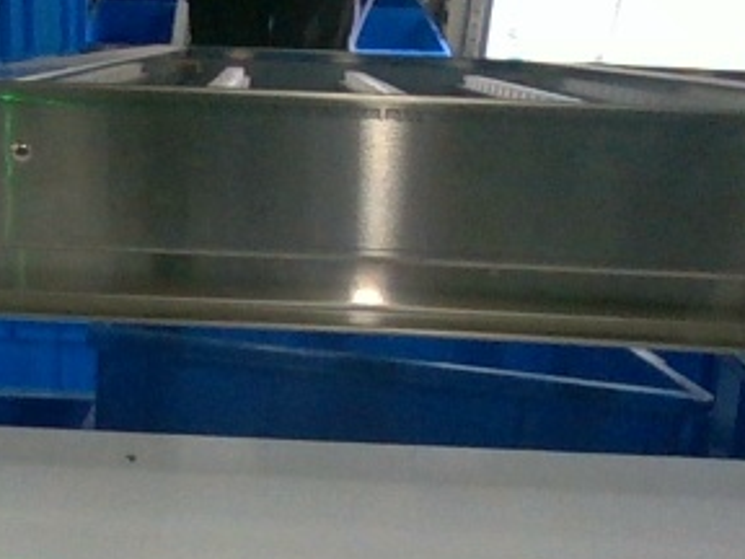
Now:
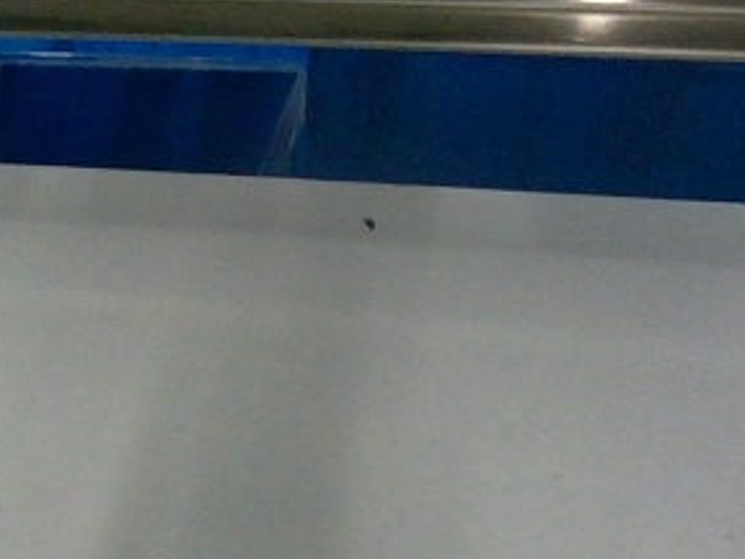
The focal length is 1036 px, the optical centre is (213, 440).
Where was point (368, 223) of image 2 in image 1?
[130, 458]
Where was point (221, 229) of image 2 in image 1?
[15, 461]
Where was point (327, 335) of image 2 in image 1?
[95, 529]
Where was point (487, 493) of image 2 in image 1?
out of view
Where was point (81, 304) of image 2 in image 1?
out of view
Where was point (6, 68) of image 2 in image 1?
out of view
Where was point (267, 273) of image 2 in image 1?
[51, 489]
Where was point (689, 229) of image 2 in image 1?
[363, 460]
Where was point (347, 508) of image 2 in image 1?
out of view
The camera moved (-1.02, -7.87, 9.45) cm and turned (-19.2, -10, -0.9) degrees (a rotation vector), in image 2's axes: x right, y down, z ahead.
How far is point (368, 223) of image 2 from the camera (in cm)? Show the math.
Same point in image 1: (130, 458)
Lens distortion: small
Corrected for the turn = (130, 458) rotated by (19.2, 10, 0.9) degrees = (316, 98)
Parallax in y = 98 - 223 = -125 px
Pixels from centre = 98 - 440 = -342 px
Depth = (focal length * move down - pixels from centre * move ahead) / parallax = (1036 * (-7.87) - (-342) * 9.45) / (-125) = (-8153.32 - (-3231.9)) / (-125) = -4921.42 / (-125) = 39.4 cm
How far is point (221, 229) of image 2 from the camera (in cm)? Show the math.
Same point in image 1: (15, 461)
Lens distortion: small
Corrected for the turn = (15, 461) rotated by (19.2, 10, 0.9) degrees = (197, 103)
Parallax in y = 103 - 229 = -126 px
Pixels from centre = 103 - 440 = -337 px
Depth = (focal length * move down - pixels from centre * move ahead) / parallax = (1036 * (-7.87) - (-337) * 9.45) / (-126) = (-8153.32 - (-3184.65)) / (-126) = -4968.67 / (-126) = 39.4 cm
